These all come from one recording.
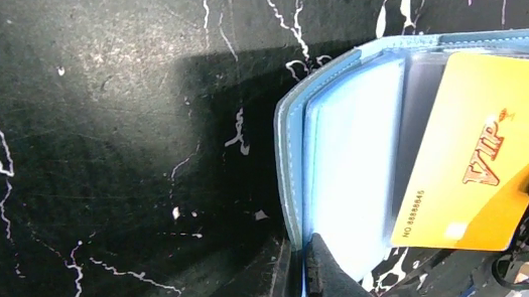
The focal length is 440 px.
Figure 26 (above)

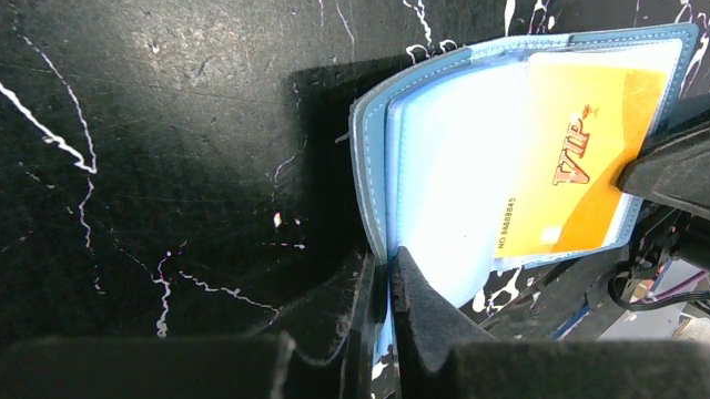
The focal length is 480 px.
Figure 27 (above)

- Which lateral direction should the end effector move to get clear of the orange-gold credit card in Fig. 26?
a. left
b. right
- a. left
